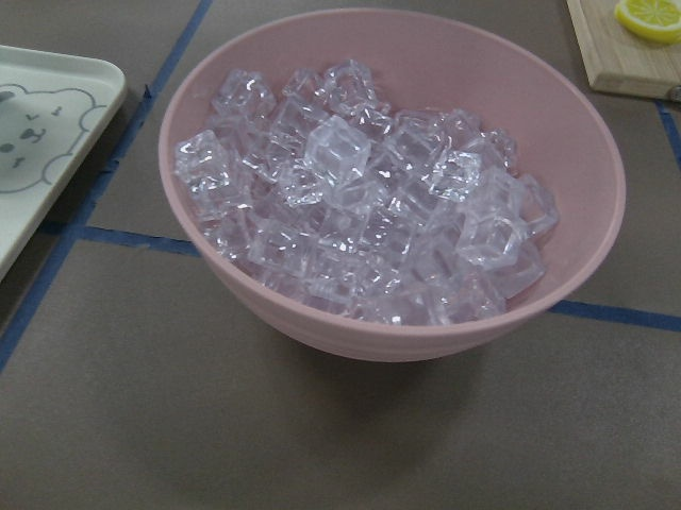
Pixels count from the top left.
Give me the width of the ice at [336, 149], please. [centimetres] My estimate is 3.2cm.
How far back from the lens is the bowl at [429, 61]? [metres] Looks like 0.290m.
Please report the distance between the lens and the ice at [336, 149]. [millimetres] Roughly 243mm.
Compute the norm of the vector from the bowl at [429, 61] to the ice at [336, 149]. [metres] Approximately 0.095m.
